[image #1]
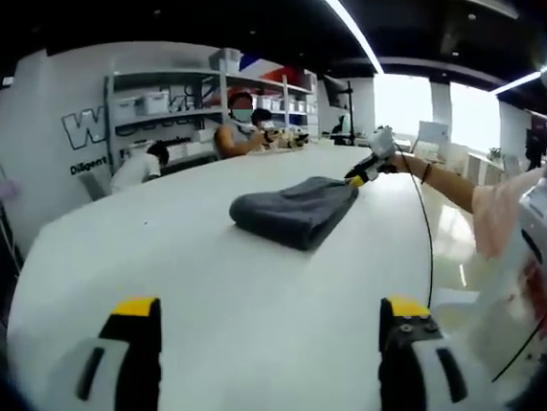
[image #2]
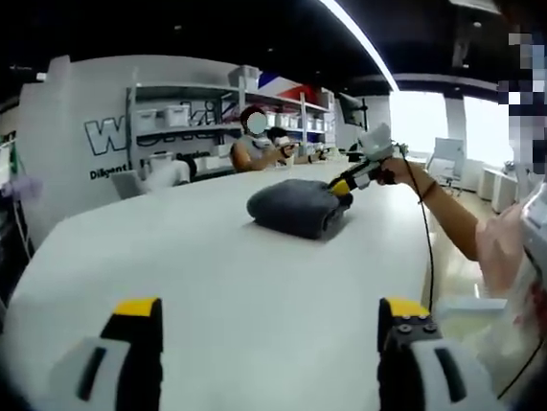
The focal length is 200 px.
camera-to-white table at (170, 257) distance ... 32 centimetres
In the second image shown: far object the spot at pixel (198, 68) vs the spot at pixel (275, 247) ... The spot at pixel (198, 68)
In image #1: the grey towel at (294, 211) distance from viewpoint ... 36 centimetres
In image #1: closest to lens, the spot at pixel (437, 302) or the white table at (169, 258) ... The spot at pixel (437, 302)
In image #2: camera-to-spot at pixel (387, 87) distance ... 438 centimetres
